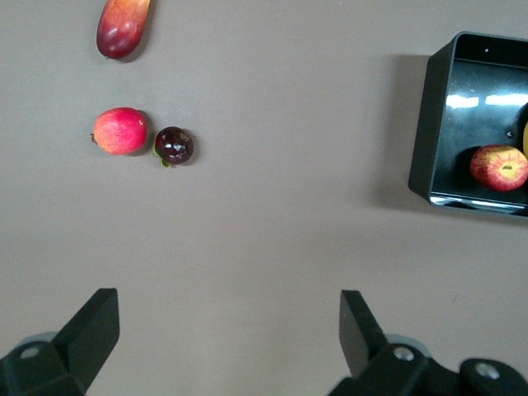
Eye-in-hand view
How wide do my fingers need to spread to hold the dark plum at pixel (173, 143)? Reply in plain English. -> To grasp the dark plum at pixel (173, 143), the gripper must open about 5.9 centimetres.
Quick check: how far is the apple at pixel (498, 167) from the mango-like fruit at pixel (125, 12)? Reply in plain English. -> A string stretched from the apple at pixel (498, 167) to the mango-like fruit at pixel (125, 12) would measure 59.8 centimetres.
Give me the depth of the mango-like fruit at pixel (125, 12). Reply in plain English. -> From where the picture was taken, the mango-like fruit at pixel (125, 12) is about 56.3 centimetres away.
